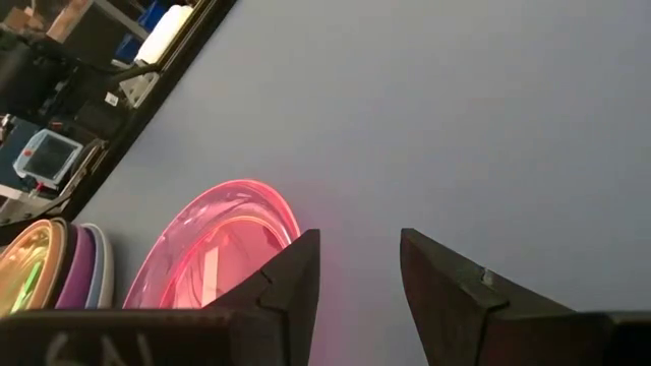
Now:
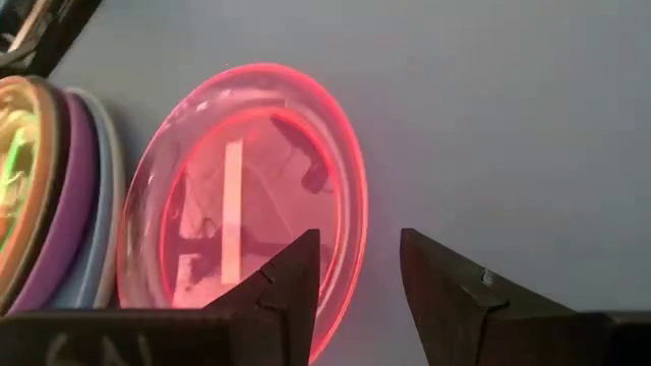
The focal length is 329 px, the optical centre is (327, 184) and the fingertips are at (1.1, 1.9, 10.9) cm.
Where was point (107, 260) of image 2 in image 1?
out of view
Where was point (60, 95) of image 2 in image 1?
[74, 229]
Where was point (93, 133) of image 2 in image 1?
[92, 257]
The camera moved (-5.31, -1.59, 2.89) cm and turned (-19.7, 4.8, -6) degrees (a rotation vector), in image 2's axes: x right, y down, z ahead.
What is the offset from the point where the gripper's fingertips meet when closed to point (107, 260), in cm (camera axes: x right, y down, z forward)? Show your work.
Same point in image 1: out of view, so can't triangulate
Depth by eye: about 17.9 cm
Right of the camera: about -12.2 cm
Down from the camera: about 4.2 cm
Offset = (right, down, depth) - fingertips = (-12.2, 4.2, 17.9) - (1.1, 1.9, 10.9) = (-13.3, 2.3, 7.0) cm
Between the fingers? no
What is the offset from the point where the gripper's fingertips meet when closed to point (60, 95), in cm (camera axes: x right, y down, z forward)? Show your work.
Same point in image 1: (74, 229)
Lens distortion: small
With the camera's turn undone = (74, 229) rotated by (19.7, -4.8, 6) degrees = (21, 82)
Disparity in x = 21 - 60 = -39 px
Pixels from centre = 21 - 327 = -306 px
Depth = (focal length * move right - pixels from centre * move ahead) / disparity = (329 * (-5.31) - (-306) * 2.89) / (-39) = (-1746.99 - (-884.34)) / (-39) = -862.65 / (-39) = 22.1 cm
Right of the camera: about -18.2 cm
Down from the camera: about -6.1 cm
Offset = (right, down, depth) - fingertips = (-18.2, -6.1, 22.1) - (1.1, 1.9, 10.9) = (-19.3, -8.0, 11.2) cm
Between the fingers? no
